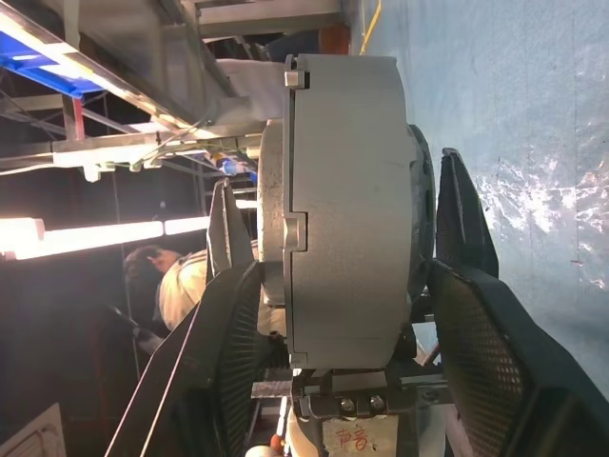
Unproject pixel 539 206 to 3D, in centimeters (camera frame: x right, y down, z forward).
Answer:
(11.8, -1.1, 18.3)

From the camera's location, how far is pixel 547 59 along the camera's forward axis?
0.168m

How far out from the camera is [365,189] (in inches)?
3.28

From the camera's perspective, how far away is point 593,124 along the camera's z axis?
14.4cm

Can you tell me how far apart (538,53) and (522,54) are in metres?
0.014

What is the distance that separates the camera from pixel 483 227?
3.91 inches

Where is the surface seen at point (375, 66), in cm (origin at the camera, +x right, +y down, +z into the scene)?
(2.0, -4.2, 9.6)

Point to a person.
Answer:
(175, 285)

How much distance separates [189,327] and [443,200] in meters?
0.079

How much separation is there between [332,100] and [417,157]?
0.96 inches

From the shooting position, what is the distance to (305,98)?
0.090 m

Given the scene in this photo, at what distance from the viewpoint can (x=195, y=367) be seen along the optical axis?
62 millimetres

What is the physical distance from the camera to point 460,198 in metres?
0.101

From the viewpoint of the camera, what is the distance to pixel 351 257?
0.084 m

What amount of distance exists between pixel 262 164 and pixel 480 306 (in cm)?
6.2

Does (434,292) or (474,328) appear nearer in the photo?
(474,328)

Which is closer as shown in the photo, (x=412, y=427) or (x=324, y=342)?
(x=324, y=342)

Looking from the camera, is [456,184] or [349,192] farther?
[456,184]
